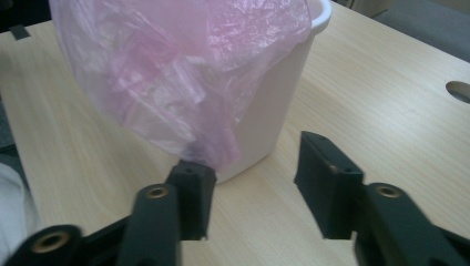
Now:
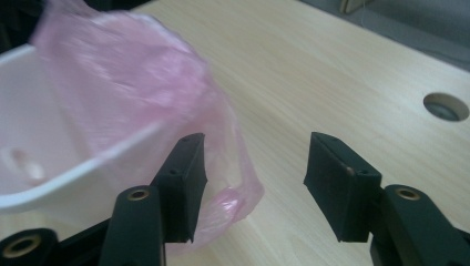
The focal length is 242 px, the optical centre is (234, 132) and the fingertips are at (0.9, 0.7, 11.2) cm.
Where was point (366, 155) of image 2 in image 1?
[401, 124]
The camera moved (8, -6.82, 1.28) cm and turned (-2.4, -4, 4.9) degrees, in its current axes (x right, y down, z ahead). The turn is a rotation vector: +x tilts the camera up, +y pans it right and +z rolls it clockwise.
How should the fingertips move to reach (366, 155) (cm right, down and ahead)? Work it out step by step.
Match in image 1: (401, 124)
Lens distortion: small
Without the rotation = (401, 124) rotated by (2.4, 4, -4.9) degrees = (426, 97)
Disparity in x = 426 - 366 = 60 px
Pixels from centre = 426 - 234 = 192 px
Depth = (focal length * move right - pixels from centre * move ahead) / disparity = (242 * 8 - 192 * 1.28) / 60 = (1936 - 245.76) / 60 = 1690.24 / 60 = 28.2 cm
Right of the camera = (x - centre x) * depth / focal length = (366 - 234) * 28.2 / 242 = 15.4 cm
Down from the camera = (y - centre y) * depth / focal length = (155 - 132) * 28.2 / 242 = 2.7 cm
Offset = (right, down, depth) - fingertips = (15.4, 2.7, 28.2) - (0.9, 0.7, 11.2) = (14.5, 2.0, 17.0) cm
If I closed now, would that point be between the fingertips? no
